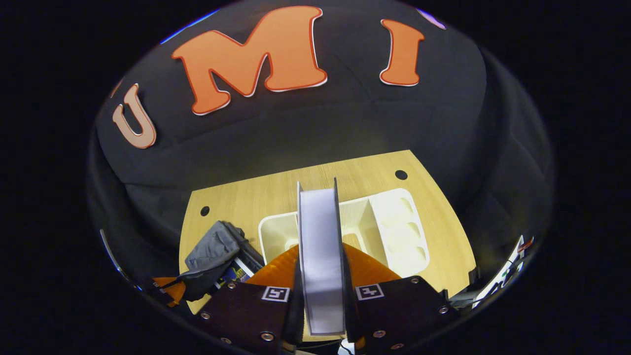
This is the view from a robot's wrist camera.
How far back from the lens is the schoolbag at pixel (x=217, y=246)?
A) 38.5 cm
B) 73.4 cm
A)
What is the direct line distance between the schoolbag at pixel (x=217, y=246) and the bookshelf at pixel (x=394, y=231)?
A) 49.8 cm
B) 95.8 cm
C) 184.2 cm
A)
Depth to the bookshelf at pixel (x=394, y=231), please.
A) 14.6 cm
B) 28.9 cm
B)
